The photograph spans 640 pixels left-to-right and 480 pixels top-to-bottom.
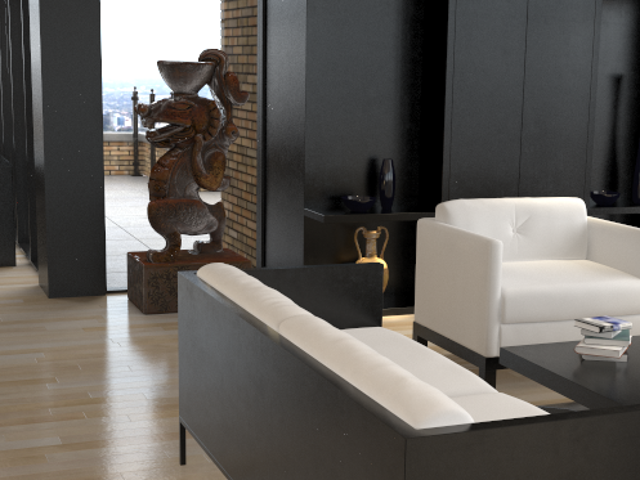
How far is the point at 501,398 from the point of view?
347cm

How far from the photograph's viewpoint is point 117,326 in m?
6.63

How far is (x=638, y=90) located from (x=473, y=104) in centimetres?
151

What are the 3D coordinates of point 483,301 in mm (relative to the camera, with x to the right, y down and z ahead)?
(760, 287, 5234)

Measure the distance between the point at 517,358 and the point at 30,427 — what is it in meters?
2.04

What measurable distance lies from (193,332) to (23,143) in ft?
18.2

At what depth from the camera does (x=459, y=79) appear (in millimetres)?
6927

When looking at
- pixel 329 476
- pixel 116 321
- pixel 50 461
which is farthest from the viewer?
pixel 116 321

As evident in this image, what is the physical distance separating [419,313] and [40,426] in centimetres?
204

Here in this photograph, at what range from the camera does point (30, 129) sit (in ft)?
27.8

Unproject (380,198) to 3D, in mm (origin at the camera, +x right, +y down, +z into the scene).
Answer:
(381, -255, 7114)

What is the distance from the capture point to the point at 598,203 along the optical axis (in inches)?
299

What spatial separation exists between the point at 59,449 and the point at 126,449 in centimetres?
26

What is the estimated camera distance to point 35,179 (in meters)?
7.71

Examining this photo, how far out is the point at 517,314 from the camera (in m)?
5.23

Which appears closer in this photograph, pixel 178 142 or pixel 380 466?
pixel 380 466

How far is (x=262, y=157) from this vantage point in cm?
779

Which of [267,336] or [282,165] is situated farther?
[282,165]

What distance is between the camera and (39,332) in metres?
6.45

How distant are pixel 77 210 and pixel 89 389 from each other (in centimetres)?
223

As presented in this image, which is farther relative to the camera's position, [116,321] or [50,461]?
[116,321]

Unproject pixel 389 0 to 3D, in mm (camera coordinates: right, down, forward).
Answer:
(433, -1473, 7073)

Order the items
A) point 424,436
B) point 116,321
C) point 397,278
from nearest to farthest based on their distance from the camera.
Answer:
point 424,436
point 116,321
point 397,278
